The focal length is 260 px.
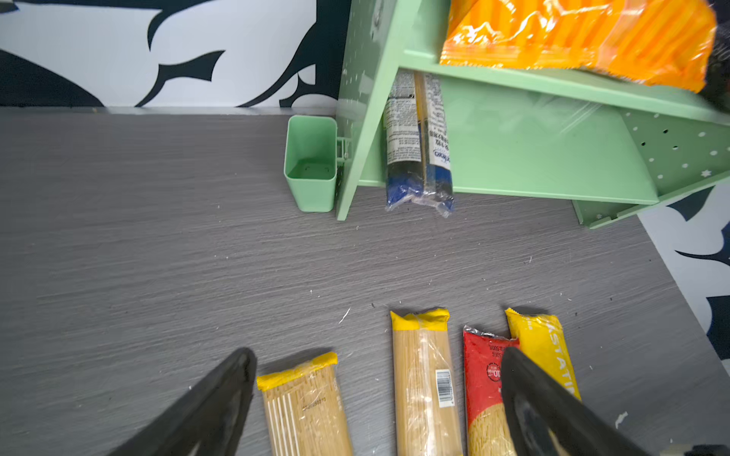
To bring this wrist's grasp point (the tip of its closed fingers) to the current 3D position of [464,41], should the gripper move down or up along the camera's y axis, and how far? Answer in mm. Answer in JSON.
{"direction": "up", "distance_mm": 150}

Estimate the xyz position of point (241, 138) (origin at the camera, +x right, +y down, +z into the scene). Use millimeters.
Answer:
(-218, -123, 417)

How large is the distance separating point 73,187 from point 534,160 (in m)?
0.633

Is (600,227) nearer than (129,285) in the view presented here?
No

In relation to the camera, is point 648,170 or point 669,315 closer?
point 648,170

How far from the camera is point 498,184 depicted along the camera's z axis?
13.36 inches

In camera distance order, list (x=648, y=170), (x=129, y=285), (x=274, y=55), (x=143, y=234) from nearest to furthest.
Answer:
1. (x=129, y=285)
2. (x=143, y=234)
3. (x=274, y=55)
4. (x=648, y=170)

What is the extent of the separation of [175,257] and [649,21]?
0.490 m

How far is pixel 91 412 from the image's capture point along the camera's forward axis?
10.46 inches

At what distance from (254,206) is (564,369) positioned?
1.660ft

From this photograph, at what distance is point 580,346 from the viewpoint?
419 mm

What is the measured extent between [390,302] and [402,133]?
222 millimetres

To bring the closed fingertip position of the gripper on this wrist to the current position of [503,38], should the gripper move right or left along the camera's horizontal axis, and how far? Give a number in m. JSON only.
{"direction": "right", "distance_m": 0.078}

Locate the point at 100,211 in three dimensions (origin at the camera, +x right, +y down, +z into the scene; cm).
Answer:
(-35.9, -0.9, 33.3)

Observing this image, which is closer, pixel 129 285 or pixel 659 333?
pixel 129 285

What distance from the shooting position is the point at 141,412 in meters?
0.274

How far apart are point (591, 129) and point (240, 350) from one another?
0.568 m

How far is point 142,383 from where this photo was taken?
0.926 feet

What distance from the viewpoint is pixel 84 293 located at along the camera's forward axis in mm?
299

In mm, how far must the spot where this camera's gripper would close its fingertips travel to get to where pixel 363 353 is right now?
276

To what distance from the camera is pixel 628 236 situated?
537 millimetres

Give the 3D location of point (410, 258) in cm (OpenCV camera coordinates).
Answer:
(5.8, 6.0, 40.7)

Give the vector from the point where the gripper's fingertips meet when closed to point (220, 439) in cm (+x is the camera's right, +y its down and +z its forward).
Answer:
(-4.5, 1.0, -1.9)

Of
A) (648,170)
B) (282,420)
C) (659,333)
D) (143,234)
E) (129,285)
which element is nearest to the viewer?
(282,420)

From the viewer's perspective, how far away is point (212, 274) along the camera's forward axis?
0.336 meters

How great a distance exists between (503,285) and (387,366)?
23.2cm

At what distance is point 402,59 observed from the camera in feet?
0.523
